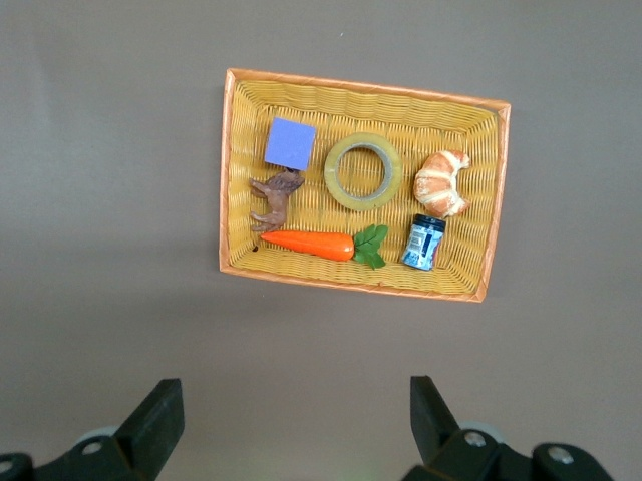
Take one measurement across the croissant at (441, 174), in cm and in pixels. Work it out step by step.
Real span ≈ 9.6 cm
Opposite edges: (440, 217), (442, 150)
Span in pixels = √((442 − 440)² + (217 − 150)²) = 67 px
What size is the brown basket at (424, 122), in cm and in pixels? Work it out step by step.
Real span ≈ 39.7 cm
Opposite edges: (221, 171), (500, 202)
Span in pixels = √((500 − 221)² + (202 − 171)²) = 281 px
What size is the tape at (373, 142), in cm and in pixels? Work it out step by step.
Real span ≈ 11.0 cm
Opposite edges: (325, 181), (400, 162)
Span in pixels = √((400 − 325)² + (181 − 162)²) = 77 px
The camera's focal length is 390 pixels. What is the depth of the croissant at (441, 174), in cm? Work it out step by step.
Depth = focal length × real span ÷ span in pixels = 390 × 9.6 ÷ 67 = 55.9 cm
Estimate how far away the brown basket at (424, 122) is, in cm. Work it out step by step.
Depth = focal length × real span ÷ span in pixels = 390 × 39.7 ÷ 281 = 55.1 cm
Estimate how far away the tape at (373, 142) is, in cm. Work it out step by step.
Depth = focal length × real span ÷ span in pixels = 390 × 11.0 ÷ 77 = 55.7 cm
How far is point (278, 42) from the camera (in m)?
0.576
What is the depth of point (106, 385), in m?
0.648
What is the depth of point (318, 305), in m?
0.633
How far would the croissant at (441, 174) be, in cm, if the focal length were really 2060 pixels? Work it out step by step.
Depth = focal length × real span ÷ span in pixels = 2060 × 9.6 ÷ 67 = 295.2 cm
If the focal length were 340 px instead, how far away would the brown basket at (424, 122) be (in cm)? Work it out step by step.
Depth = focal length × real span ÷ span in pixels = 340 × 39.7 ÷ 281 = 48.0 cm
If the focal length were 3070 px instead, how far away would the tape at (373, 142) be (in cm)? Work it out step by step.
Depth = focal length × real span ÷ span in pixels = 3070 × 11.0 ÷ 77 = 438.6 cm
